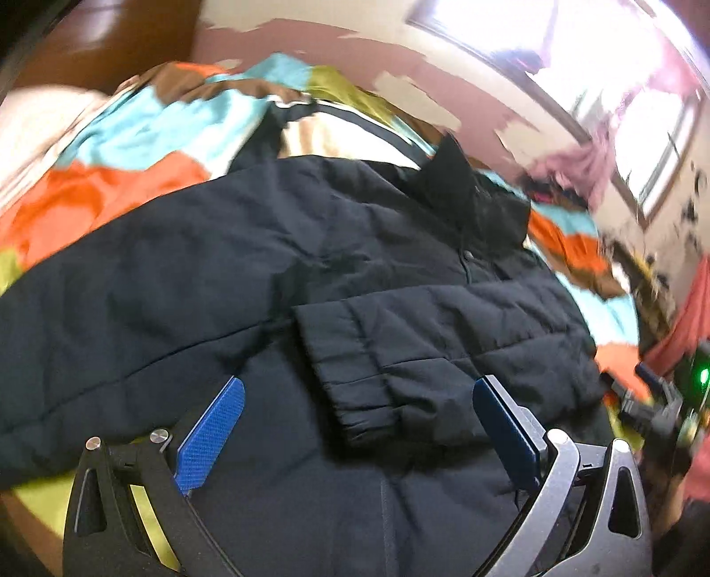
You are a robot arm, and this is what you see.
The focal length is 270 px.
Depth check: which is nearer the camera, the spot at [509, 153] or the spot at [571, 229]?
spot at [571, 229]
Depth check: which is nearer the camera, the spot at [489, 85] or the spot at [188, 237]?
spot at [188, 237]
Depth check: which is nearer the camera, the spot at [182, 244] or the spot at [254, 142]?
spot at [182, 244]
